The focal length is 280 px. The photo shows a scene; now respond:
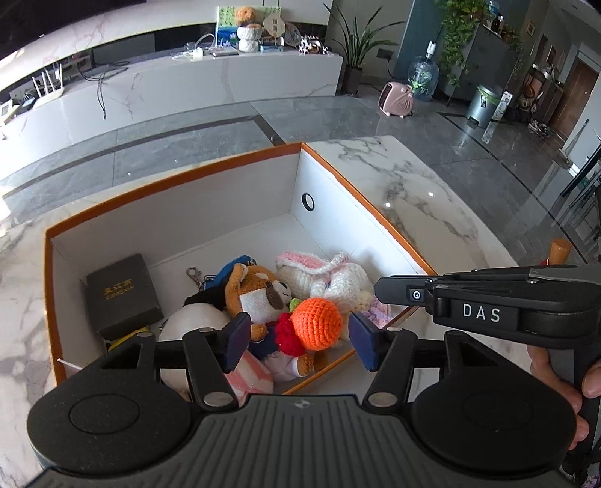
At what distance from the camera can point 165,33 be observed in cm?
110.9

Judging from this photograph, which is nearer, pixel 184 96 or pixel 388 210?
pixel 388 210

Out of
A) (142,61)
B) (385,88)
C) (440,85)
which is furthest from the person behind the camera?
(440,85)

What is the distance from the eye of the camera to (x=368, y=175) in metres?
0.48

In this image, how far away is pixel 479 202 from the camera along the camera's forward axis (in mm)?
1235

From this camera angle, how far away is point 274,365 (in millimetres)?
215

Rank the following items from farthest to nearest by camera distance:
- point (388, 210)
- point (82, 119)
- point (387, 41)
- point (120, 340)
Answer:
point (387, 41) → point (82, 119) → point (388, 210) → point (120, 340)

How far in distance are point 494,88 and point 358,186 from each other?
3.19 meters

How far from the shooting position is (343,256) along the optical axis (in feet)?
0.82

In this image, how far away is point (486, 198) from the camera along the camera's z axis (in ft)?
4.20

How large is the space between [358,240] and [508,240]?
49.21 inches

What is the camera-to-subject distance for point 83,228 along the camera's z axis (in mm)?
205

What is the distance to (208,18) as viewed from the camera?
1138mm

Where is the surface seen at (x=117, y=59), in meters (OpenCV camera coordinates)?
(-1.070, -1.121, 1.069)

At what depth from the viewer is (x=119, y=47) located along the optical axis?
1.02m

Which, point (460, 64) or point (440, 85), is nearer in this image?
point (460, 64)

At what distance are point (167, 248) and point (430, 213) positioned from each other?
0.41 m

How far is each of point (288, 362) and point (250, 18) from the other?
5.668ft

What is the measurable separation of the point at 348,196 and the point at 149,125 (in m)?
1.41

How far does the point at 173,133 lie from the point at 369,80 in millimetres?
1696

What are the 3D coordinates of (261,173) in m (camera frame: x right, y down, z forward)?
(-0.044, -0.086, 0.300)

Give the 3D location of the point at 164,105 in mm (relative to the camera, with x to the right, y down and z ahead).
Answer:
(-740, -792, 1240)

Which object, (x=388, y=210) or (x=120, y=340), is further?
(x=388, y=210)
